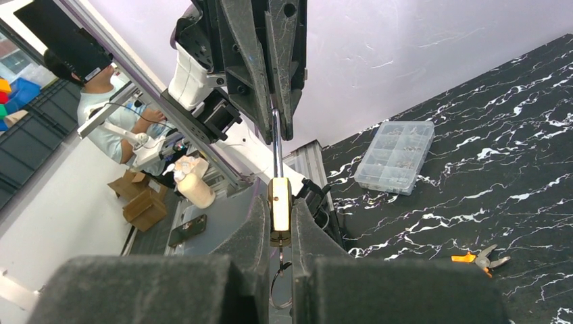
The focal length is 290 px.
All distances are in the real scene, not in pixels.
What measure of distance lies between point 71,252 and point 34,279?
0.27 m

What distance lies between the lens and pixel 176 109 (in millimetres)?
508

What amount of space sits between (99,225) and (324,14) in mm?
2425

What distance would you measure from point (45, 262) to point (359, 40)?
2.30 meters

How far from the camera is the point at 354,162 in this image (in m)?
0.81

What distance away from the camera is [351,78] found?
2.679 ft

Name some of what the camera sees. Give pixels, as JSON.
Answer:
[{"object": "key", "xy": [280, 256]}]

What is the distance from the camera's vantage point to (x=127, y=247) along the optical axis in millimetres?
2451

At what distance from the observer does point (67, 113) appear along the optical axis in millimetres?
2428

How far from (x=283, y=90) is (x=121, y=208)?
284.8 centimetres

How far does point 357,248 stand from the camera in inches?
24.80

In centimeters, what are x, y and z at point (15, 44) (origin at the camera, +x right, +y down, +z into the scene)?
(-230.2, -102.4, 246.1)

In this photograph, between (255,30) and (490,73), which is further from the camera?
(490,73)

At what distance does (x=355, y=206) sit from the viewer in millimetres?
705

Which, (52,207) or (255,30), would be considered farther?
(52,207)

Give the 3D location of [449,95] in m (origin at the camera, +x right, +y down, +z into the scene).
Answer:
(0.443, -0.190, 0.795)

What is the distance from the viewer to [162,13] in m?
0.67

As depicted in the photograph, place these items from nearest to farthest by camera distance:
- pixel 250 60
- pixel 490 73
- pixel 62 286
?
pixel 62 286, pixel 250 60, pixel 490 73
